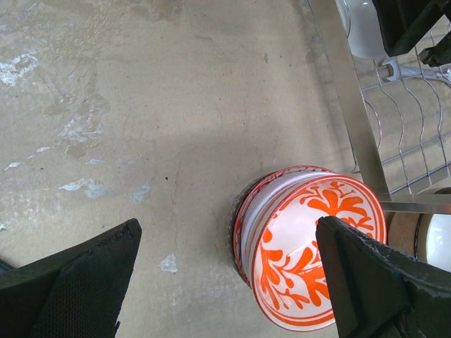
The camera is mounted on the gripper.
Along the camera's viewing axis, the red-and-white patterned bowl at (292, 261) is 10.0 inches out.
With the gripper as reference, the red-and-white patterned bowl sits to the right.
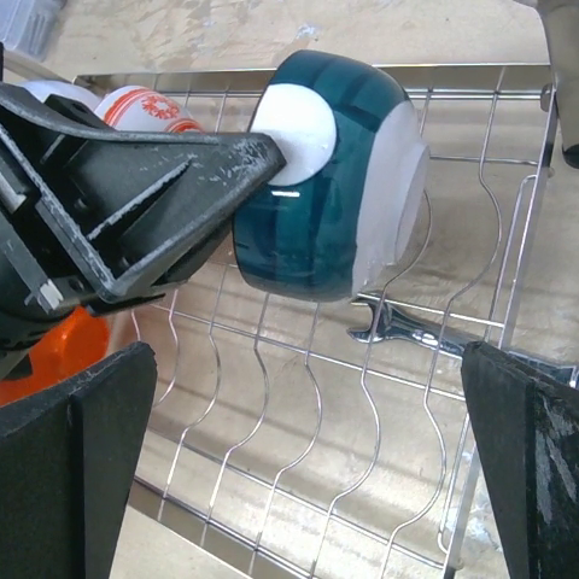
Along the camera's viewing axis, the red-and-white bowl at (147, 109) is 12.2 inches out.
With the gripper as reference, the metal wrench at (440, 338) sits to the right.
